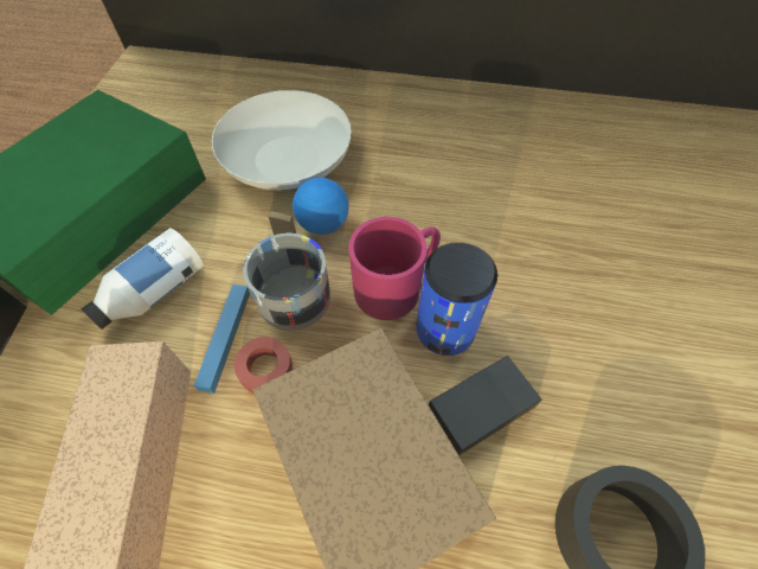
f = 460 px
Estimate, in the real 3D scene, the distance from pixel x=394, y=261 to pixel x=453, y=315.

About 147 mm

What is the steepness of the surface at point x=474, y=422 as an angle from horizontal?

About 0 degrees

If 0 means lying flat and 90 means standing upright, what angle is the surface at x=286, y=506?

About 0 degrees

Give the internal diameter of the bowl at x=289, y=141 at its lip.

About 184 mm

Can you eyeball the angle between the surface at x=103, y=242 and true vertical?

About 0 degrees

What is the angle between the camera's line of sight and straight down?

About 32 degrees

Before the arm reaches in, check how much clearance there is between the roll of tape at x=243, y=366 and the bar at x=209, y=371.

About 16 mm

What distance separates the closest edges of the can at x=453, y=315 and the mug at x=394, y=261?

About 10 mm

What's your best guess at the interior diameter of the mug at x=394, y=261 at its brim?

About 70 mm

